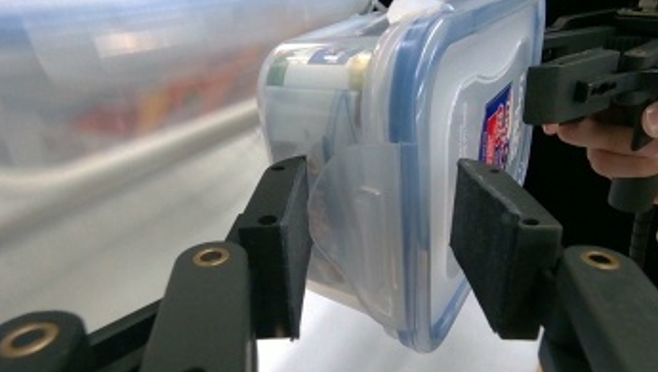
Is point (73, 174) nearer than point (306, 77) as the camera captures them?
No

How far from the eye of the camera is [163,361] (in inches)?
2.08

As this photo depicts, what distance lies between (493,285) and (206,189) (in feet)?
1.166

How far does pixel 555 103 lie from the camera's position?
16.0 centimetres

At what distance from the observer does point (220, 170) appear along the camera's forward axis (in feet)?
1.406

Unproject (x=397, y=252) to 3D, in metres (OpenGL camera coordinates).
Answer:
(0.019, -0.019, -0.113)

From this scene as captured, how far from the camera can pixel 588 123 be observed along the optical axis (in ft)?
0.722

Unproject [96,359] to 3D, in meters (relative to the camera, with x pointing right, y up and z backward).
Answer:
(-0.036, -0.027, -0.065)

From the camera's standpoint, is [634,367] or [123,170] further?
[123,170]

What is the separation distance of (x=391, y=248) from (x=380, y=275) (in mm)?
17

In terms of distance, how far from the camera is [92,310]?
11.90 inches

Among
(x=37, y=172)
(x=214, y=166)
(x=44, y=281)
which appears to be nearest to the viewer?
(x=44, y=281)

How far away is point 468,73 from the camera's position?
0.126m

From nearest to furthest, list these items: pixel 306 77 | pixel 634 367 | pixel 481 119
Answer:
pixel 634 367 → pixel 306 77 → pixel 481 119

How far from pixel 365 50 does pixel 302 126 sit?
30mm

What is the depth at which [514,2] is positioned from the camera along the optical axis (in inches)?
5.80

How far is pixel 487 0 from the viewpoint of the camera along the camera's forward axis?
12.5 centimetres

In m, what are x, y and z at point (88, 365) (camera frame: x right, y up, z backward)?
(-0.035, -0.026, -0.062)

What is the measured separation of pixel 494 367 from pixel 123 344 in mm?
448

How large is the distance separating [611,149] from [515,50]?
104 mm

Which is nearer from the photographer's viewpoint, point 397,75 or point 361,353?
point 397,75

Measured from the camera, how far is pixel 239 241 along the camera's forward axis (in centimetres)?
8.2

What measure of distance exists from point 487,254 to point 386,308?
55 millimetres
